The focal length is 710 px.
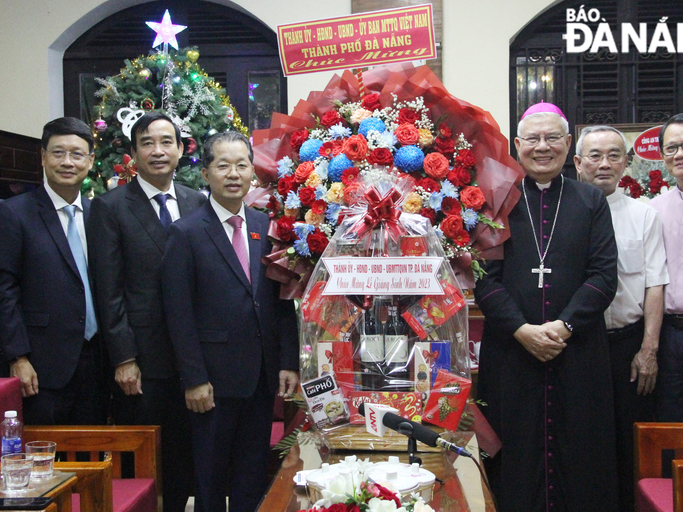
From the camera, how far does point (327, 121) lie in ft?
7.57

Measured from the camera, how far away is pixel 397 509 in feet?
4.34

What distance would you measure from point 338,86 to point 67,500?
1.52 meters

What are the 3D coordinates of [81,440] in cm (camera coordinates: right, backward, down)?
(-90, -243, 64)

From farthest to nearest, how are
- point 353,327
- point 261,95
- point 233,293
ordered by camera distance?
point 261,95 > point 233,293 > point 353,327

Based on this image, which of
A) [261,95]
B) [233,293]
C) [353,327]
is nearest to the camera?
[353,327]

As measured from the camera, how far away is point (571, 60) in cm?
567

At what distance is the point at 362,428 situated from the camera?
2.02 m

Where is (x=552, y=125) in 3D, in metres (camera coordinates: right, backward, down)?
(0.74, -2.50, -0.46)

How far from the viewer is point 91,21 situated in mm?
5934

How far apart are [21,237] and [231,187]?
2.73 feet

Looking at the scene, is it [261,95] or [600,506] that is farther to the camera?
[261,95]

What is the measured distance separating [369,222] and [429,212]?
253mm

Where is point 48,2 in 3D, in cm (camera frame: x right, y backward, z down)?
(-242, -580, -209)

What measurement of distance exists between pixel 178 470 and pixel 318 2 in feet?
13.3

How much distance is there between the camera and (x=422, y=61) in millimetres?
2824

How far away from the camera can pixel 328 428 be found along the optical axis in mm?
2041

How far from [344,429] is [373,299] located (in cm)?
38

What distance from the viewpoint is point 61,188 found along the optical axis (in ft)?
8.95

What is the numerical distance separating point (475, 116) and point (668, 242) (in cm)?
115

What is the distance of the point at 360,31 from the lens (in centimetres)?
245

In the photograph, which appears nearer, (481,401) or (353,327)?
(353,327)

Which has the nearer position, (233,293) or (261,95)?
(233,293)
